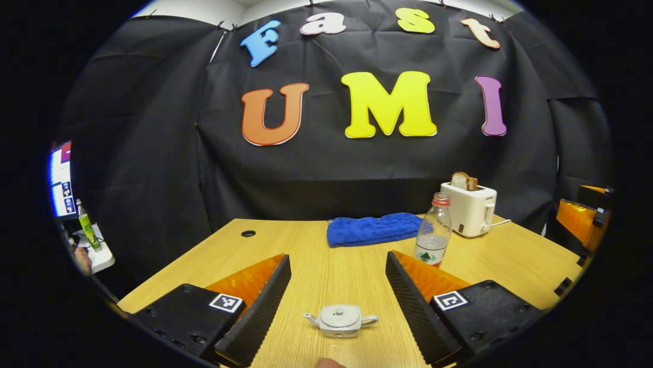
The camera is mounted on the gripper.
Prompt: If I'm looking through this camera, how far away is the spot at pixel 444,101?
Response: 545 mm

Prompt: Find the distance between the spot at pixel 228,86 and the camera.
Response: 703 mm

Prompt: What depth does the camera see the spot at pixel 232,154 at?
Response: 714 mm

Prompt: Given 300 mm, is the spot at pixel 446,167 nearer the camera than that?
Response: Nope

